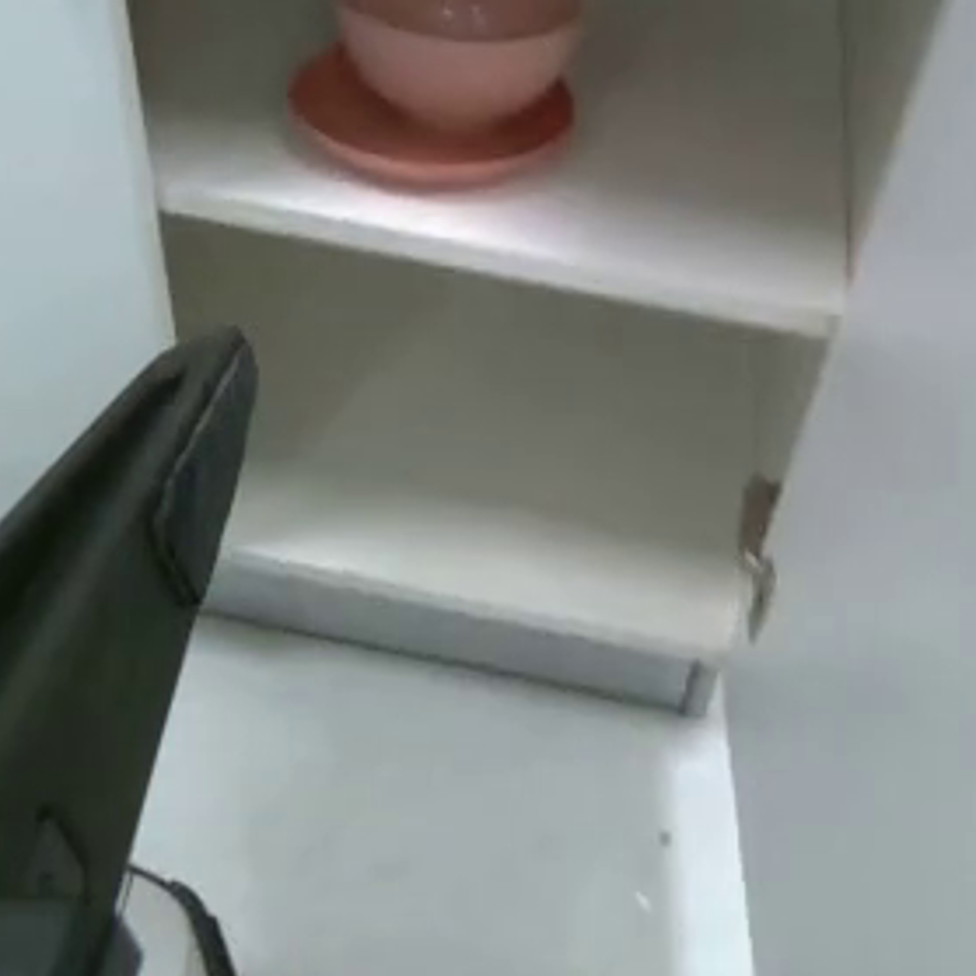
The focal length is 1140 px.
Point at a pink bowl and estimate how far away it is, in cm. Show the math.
Position in the image: (432, 71)
Edges: (344, 40), (578, 40)
Apparent size = 578 - 344 = 234 px
True size ≈ 12.6 cm
Distance = focal length × true size / apparent size = 1140 × 12.6 / 234 = 61.4 cm
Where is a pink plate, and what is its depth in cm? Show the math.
Position in the image: (418, 159)
Edges: (292, 104), (558, 149)
Apparent size = √((558 - 292)² + (149 - 104)²) = 270 px
True size ≈ 15.1 cm
Distance = focal length × true size / apparent size = 1140 × 15.1 / 270 = 63.8 cm
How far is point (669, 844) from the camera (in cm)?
75.9
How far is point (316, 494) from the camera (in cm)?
79.5
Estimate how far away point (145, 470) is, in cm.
9.8
